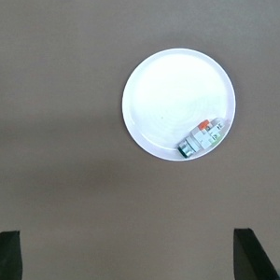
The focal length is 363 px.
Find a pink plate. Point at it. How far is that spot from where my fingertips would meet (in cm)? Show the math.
Where the fingertips would meet: at (127, 236), depth: about 16.4 cm
Pink plate: at (179, 104), depth: about 60.1 cm
Ahead = object depth - fingertip depth = 60.1 - 16.4 = 43.7 cm
Right of the fingertips: about 5.8 cm
Down from the fingertips: about -6.2 cm
Straight-line distance = sqrt(ahead^2 + right^2 + down^2) = sqrt(43.7^2 + 5.8^2 + (-6.2)^2) = 44.5 cm
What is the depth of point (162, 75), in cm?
59.6
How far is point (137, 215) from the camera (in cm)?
62.6
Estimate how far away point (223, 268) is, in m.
0.64
